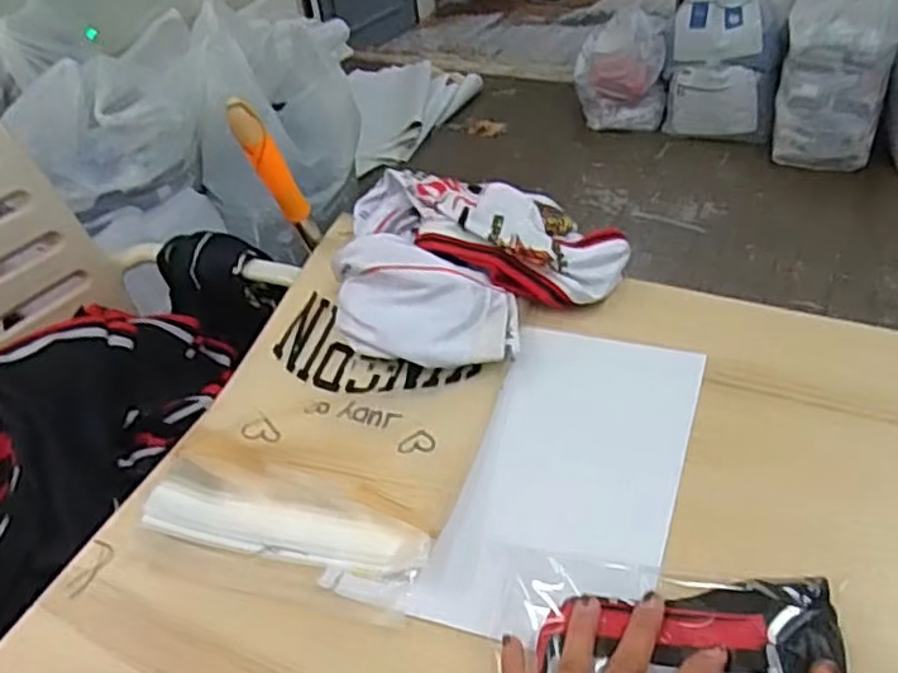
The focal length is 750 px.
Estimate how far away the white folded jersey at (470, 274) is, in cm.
68.7
